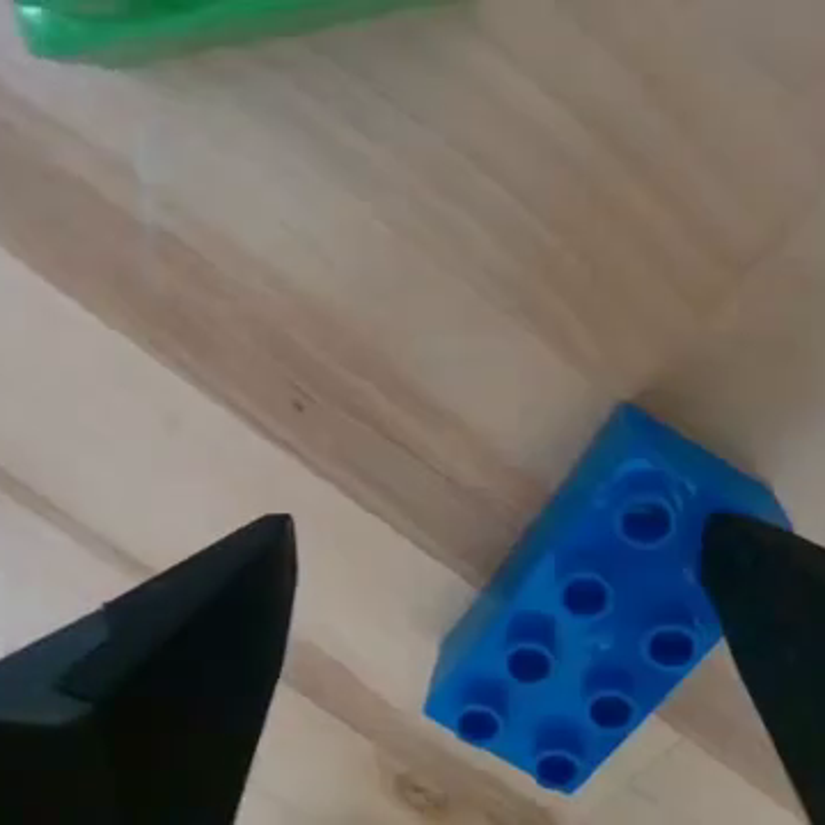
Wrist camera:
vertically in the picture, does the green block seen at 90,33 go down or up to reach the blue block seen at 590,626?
Down.
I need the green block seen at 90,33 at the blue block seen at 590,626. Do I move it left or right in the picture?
Right.
